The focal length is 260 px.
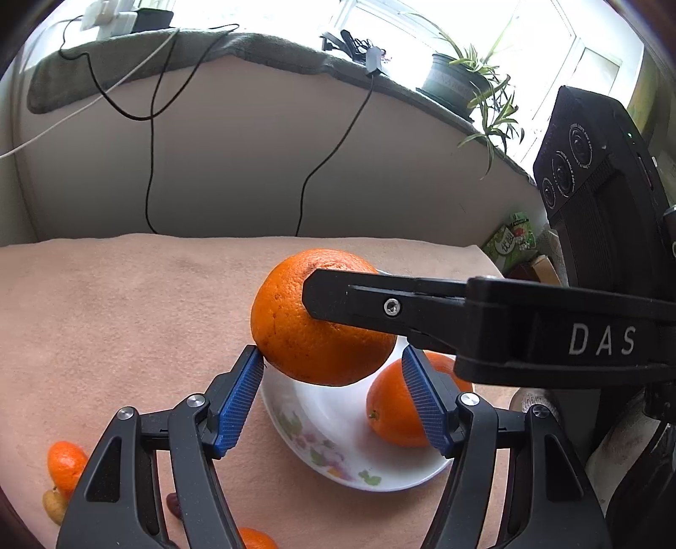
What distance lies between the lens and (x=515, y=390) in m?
0.235

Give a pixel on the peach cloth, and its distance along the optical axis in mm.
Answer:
(127, 317), 147 mm

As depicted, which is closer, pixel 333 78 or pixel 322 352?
pixel 322 352

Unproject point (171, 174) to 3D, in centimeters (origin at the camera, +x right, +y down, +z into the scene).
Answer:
(-21.3, -14.0, 27.4)

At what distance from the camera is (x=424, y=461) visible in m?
0.136

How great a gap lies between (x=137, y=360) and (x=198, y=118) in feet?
0.890

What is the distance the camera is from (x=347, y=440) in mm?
144

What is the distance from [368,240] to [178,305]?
22.6 centimetres

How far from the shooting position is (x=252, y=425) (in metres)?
0.142

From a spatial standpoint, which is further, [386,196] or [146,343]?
[386,196]

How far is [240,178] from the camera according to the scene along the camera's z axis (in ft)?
1.069

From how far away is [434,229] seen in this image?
1.960 feet

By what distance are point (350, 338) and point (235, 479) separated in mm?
118

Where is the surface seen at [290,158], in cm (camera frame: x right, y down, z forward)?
(-5.9, -17.0, 33.2)

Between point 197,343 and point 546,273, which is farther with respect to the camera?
point 546,273

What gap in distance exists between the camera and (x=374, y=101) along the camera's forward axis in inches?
11.91

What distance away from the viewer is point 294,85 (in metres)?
0.252

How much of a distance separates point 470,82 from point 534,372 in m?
0.536
